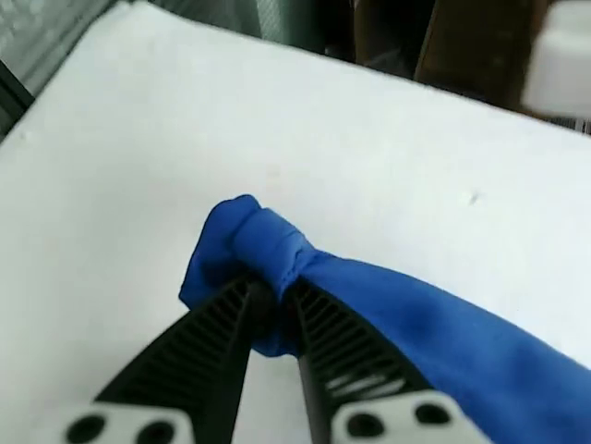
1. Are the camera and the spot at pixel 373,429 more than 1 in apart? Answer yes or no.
yes
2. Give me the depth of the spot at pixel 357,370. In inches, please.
4 in
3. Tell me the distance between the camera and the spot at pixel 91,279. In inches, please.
16 in
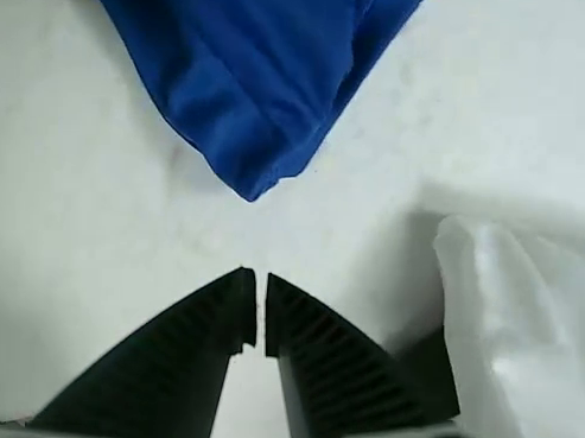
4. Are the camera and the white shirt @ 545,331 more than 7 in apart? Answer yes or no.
yes
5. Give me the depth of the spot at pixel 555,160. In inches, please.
12 in
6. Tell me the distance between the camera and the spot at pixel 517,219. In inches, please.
12 in
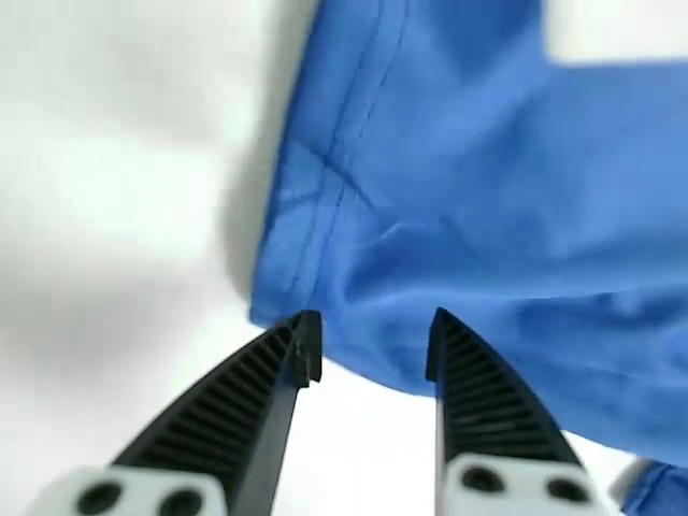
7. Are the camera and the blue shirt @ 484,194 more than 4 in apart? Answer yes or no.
yes
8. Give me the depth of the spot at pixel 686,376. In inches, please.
8 in
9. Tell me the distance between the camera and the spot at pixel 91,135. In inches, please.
6 in
